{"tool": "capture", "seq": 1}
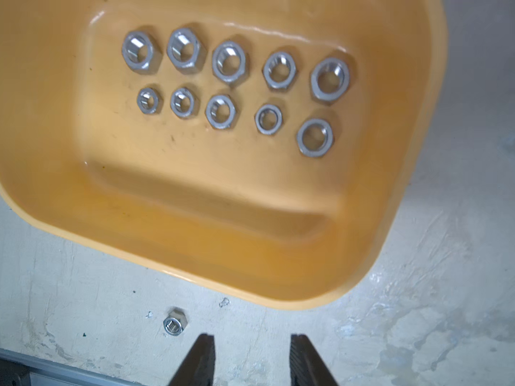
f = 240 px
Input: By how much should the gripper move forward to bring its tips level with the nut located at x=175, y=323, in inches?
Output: Something like 3.9 inches.
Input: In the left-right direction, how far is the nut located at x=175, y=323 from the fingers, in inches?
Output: It comes to 2.9 inches to the left.
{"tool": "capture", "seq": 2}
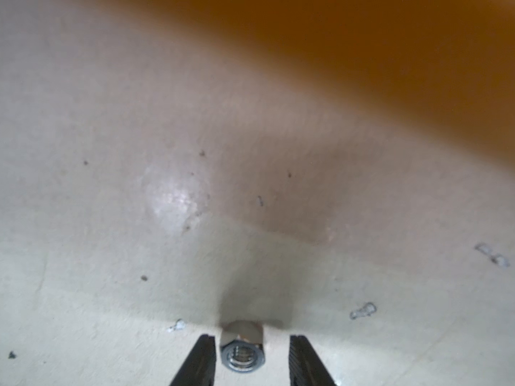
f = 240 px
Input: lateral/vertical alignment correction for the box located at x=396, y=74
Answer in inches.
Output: 1.6 inches to the right and 3.5 inches up should do it.
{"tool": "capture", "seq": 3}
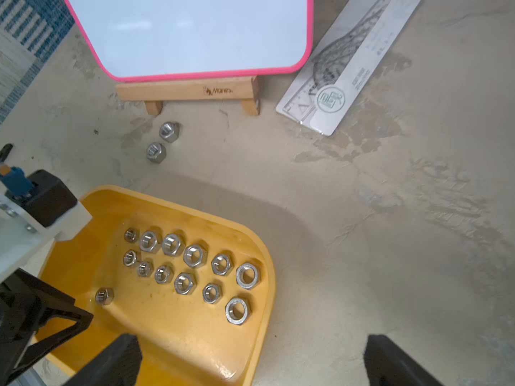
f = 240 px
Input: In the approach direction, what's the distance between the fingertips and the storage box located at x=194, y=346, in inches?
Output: About 4.3 inches, forward only.
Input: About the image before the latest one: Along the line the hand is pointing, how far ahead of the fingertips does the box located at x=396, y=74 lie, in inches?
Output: Roughly 0.6 inches.
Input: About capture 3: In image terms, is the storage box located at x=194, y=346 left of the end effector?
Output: yep
